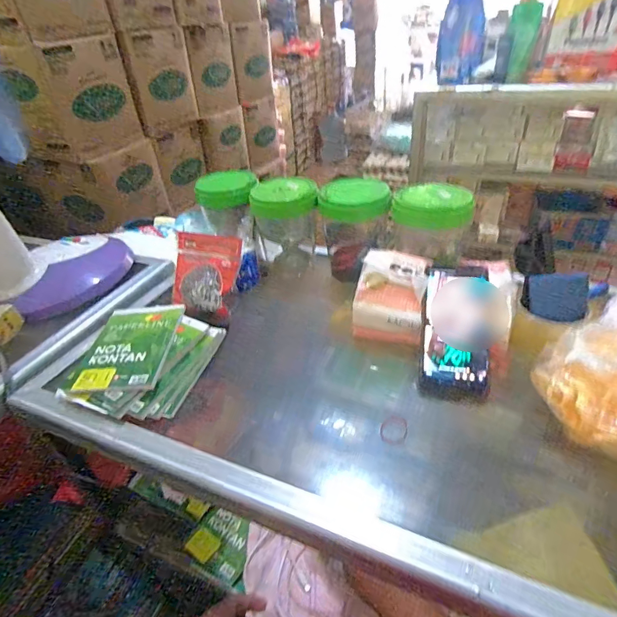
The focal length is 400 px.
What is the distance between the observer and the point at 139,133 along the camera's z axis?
1344mm

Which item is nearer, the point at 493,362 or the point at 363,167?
the point at 493,362

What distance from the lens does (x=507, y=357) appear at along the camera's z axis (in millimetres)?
634

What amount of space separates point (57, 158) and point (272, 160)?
3.701 feet

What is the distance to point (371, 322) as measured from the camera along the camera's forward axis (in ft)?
1.717

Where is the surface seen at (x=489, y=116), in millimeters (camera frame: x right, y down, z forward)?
(539, -572, 1201)

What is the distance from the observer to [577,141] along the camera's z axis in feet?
4.134

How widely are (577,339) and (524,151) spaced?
0.987 metres

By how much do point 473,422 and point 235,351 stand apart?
1.334ft

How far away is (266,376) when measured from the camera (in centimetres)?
69.9

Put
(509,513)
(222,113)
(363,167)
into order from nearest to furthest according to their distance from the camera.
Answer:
(509,513), (222,113), (363,167)

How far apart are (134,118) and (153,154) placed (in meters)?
0.129

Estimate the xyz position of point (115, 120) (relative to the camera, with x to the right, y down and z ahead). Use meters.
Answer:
(-0.610, -0.596, 1.274)

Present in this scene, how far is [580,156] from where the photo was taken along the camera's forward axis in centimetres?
118.1

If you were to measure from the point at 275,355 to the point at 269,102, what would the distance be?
165.5 centimetres

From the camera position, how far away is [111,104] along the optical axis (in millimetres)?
1249

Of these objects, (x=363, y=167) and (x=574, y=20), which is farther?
(x=363, y=167)

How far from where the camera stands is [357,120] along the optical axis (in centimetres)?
269.4

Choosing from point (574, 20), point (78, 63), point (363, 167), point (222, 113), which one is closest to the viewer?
point (574, 20)

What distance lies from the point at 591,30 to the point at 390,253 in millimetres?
974

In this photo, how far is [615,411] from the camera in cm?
37.5

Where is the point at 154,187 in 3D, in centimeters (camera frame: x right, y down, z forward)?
(-55.0, -43.1, 143.9)

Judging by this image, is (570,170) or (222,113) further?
(222,113)
